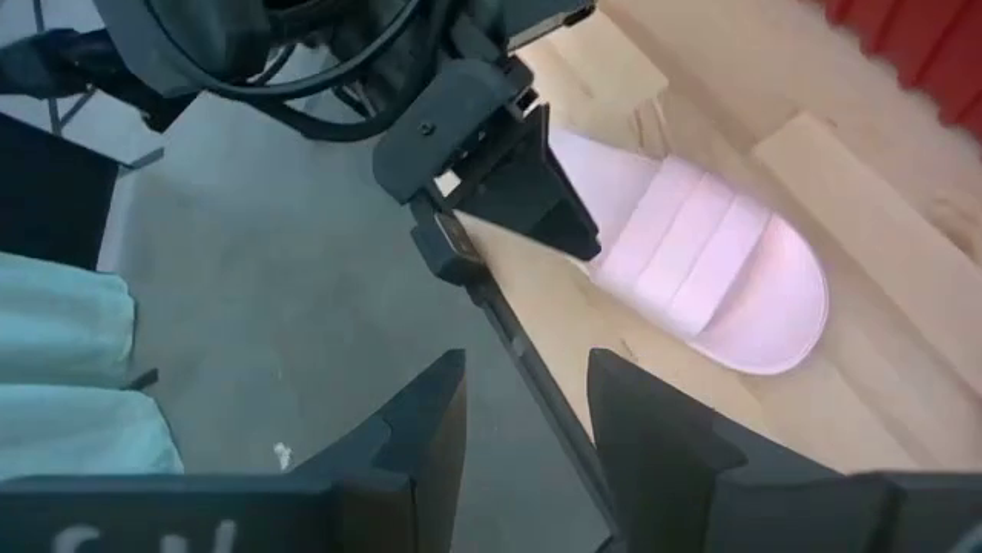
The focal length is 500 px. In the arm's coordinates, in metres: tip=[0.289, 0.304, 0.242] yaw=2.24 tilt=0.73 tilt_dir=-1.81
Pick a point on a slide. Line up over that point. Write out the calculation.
Slide: pixel (706, 261)
Going straight down, the gripper lands at: (686, 375)
Gap right in the image ≈ 0.021 m
Gap up in the image ≈ 0.064 m
Image right, in the arm's axes = (cos(yaw), sin(yaw)) = (cos(2.24), sin(2.24)) = (-0.620, 0.784)
Image up, in the arm's axes = (-sin(yaw), cos(yaw)) = (-0.784, -0.620)
Move = gap right · image right + gap up · image up = 0.021 · (-0.620, 0.784) + 0.064 · (-0.784, -0.620) = (-0.063, -0.023) m
Goal = tip + move = (0.289, 0.304) + (-0.063, -0.023) = (0.226, 0.281) m
Distance to move = √((-0.063)² + (-0.023)²) = 0.067 m
Lined up already (within 0.02 m)? 0.067 ≥ 0.02, so no
